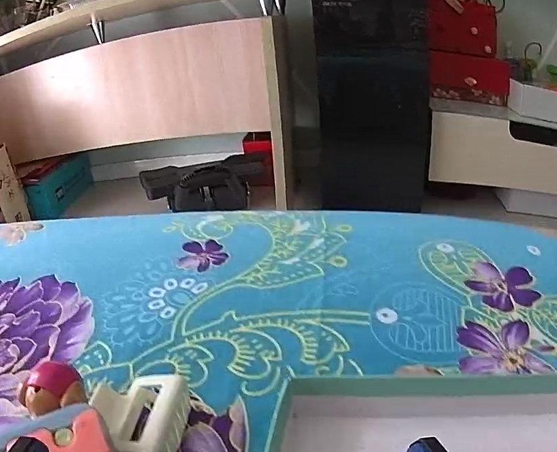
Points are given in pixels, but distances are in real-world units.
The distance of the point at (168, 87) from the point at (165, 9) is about 36.2 centimeters.
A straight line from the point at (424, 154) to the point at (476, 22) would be 54.4 centimeters long.
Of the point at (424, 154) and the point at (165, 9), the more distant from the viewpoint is the point at (165, 9).
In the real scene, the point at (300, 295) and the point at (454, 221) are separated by 18.5 centimeters, point to point.
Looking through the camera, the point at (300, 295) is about 29.7 centimeters away.
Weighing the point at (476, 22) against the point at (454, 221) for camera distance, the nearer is the point at (454, 221).
